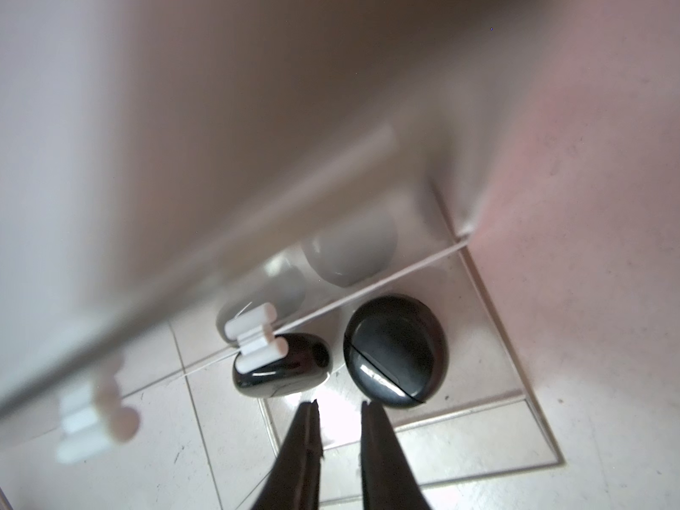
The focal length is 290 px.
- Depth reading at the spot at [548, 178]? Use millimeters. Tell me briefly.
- Close to 124 mm.
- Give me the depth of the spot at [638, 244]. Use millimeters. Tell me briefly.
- Looks like 112 mm.
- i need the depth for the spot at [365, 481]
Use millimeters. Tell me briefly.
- 77 mm, roughly.
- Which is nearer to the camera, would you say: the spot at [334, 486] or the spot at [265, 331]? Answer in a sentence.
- Pretty sure it's the spot at [265, 331].
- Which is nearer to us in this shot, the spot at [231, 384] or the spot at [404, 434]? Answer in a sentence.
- That's the spot at [404, 434].
